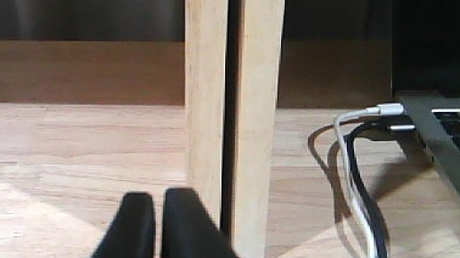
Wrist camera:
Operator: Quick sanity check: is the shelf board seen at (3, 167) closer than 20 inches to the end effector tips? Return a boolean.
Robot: True
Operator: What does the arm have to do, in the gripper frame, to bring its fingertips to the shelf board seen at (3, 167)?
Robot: 4.0 inches left / 5.2 inches down / 10.2 inches forward
